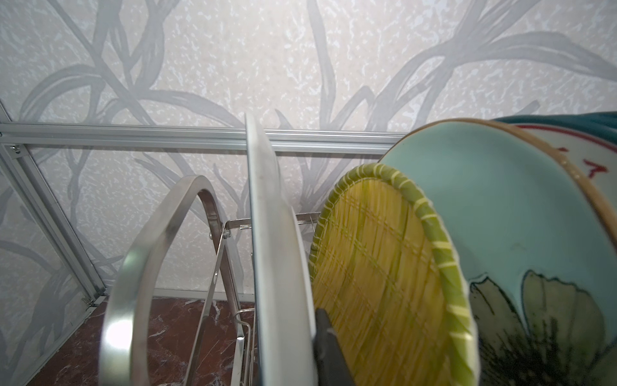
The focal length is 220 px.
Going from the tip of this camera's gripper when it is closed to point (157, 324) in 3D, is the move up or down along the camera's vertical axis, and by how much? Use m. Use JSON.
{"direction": "down", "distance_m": 0.226}

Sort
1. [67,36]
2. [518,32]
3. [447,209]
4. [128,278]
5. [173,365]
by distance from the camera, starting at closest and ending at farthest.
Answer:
[128,278], [447,209], [518,32], [67,36], [173,365]

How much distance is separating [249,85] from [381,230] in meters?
0.324

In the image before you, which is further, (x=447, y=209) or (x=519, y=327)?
(x=447, y=209)

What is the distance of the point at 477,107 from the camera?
14.13 inches

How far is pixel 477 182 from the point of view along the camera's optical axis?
117 millimetres

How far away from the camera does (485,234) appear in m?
0.115

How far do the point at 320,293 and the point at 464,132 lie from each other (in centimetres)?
17.0

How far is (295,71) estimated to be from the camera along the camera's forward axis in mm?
351

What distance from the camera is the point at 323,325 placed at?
0.258ft

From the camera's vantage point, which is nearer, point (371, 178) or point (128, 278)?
point (128, 278)

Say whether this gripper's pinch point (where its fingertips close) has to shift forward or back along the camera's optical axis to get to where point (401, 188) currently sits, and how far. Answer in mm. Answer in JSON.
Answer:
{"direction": "forward", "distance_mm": 19}

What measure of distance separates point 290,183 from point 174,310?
41.1 centimetres

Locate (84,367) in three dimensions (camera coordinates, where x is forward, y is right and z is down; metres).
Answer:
(0.423, -0.423, 0.315)

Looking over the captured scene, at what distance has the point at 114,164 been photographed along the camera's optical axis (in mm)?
438

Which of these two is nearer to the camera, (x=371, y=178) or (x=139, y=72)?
(x=371, y=178)

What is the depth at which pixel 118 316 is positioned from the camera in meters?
0.088

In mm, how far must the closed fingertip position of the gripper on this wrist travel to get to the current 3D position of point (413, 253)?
64

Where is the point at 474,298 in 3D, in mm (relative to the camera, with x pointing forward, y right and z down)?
(120, 97, 54)

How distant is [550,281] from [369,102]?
12.99 inches

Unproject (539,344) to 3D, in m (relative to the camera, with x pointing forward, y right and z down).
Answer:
(0.090, 0.100, 0.058)

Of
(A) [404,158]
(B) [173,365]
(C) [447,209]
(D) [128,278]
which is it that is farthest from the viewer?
(B) [173,365]

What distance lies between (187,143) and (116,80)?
157mm

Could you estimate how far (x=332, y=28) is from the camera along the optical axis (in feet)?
1.058

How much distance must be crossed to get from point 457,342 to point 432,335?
0.063 feet

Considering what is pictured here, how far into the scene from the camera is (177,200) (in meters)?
0.139

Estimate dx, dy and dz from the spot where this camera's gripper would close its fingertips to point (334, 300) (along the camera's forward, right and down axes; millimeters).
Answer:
(98, 31, 37)
